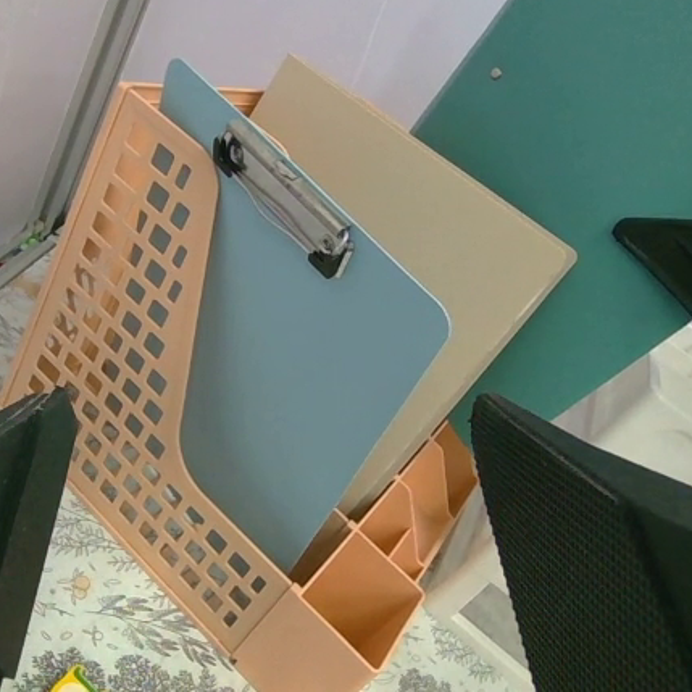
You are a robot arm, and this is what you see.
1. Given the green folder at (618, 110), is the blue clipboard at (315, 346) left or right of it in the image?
Left
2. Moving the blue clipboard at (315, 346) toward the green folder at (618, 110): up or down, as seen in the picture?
Up
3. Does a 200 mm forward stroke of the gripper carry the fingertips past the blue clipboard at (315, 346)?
Yep
